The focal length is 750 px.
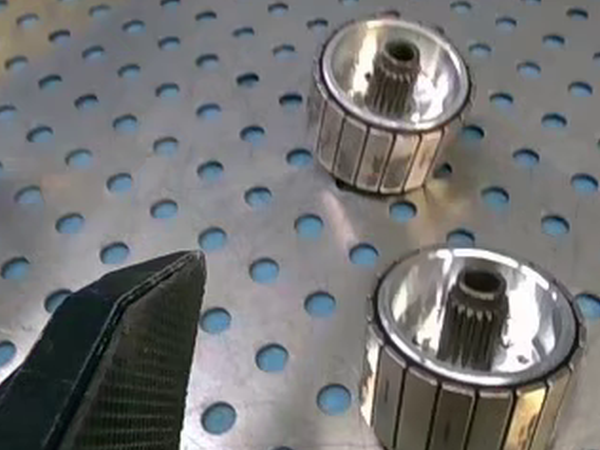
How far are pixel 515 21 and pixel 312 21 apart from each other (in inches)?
2.29

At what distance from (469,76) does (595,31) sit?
0.066 metres

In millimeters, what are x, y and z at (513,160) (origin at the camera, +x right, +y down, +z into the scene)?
(51, -15, 173)

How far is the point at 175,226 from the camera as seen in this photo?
169mm

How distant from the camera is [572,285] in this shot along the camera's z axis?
0.150 metres

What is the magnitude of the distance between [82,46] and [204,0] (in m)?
0.038

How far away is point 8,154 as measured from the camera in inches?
7.41

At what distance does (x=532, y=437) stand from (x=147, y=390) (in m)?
0.070

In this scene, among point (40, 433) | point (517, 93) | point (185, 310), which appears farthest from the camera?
point (517, 93)

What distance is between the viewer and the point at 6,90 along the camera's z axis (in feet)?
0.669

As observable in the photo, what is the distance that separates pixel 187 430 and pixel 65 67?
11.6 cm

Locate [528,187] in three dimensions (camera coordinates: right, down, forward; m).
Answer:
(0.052, -0.009, 0.167)

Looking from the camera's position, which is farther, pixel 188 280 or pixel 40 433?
pixel 188 280

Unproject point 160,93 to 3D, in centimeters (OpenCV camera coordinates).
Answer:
(-3.7, -3.5, 20.1)

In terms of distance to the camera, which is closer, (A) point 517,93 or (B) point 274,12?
(A) point 517,93

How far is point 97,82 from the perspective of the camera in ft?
0.668

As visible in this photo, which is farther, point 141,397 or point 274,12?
point 274,12

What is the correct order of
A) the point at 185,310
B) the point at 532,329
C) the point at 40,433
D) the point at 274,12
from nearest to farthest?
1. the point at 40,433
2. the point at 185,310
3. the point at 532,329
4. the point at 274,12

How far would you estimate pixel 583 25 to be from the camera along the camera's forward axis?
20.3cm

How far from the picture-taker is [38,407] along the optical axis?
65 mm

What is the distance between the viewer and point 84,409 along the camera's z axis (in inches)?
2.59

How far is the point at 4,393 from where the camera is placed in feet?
0.221
